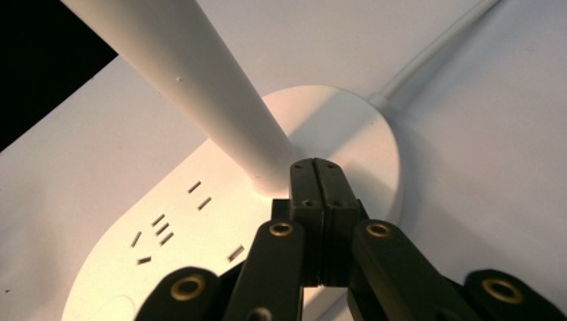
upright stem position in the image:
174,74
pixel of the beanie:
Not found
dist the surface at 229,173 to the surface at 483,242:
0.113 metres
